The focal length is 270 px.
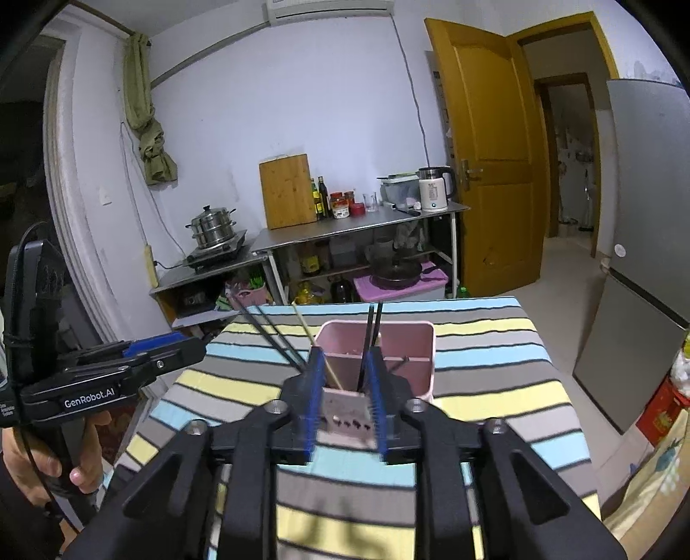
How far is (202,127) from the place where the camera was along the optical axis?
132.1 cm

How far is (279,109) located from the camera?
1.373 meters

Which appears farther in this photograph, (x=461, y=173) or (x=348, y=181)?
(x=348, y=181)

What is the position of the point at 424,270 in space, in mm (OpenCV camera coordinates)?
(487, -111, 1549)

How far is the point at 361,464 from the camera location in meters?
0.292

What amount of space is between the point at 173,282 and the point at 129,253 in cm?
31.9

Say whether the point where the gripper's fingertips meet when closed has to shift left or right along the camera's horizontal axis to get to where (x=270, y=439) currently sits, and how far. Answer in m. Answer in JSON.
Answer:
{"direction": "left", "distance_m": 0.022}

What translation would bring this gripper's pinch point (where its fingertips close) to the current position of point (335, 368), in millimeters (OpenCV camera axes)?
(-11, 66, 202)

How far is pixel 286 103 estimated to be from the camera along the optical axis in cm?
136.0

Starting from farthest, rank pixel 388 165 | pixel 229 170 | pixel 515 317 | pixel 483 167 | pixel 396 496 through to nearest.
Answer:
pixel 388 165 > pixel 229 170 > pixel 483 167 > pixel 515 317 > pixel 396 496

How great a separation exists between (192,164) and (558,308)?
273.5 centimetres

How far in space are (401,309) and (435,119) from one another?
159.5 cm

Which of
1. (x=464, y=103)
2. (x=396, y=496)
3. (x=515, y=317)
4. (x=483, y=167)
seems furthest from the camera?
(x=483, y=167)

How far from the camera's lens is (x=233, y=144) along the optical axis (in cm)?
142.0

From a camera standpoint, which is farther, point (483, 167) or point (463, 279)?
point (463, 279)

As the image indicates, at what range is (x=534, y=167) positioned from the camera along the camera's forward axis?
137.5 centimetres

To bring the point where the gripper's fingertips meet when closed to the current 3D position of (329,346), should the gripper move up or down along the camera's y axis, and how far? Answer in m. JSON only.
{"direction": "down", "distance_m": 0.043}

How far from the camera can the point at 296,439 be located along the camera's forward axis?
67 millimetres

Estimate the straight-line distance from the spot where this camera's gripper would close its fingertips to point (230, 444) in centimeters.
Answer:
7.5

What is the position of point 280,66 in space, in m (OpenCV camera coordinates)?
(-0.410, -1.450, 1.231)

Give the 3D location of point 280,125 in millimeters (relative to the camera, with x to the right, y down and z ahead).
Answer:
(-400, -1041, 1419)

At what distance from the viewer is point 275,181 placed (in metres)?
1.531

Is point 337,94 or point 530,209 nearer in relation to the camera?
point 337,94

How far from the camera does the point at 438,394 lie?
0.369 m

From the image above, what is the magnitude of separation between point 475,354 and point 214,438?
17.81 inches

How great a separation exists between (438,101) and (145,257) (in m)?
2.136

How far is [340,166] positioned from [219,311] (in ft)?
3.798
